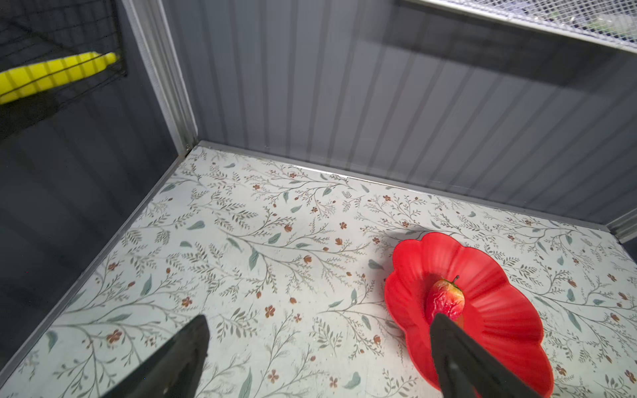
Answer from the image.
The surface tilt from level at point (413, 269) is 40 degrees.
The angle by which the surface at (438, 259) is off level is 43 degrees.
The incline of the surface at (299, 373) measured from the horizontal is 0 degrees.
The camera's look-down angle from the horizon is 48 degrees.
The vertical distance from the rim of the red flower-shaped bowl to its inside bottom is 4.8 centimeters.
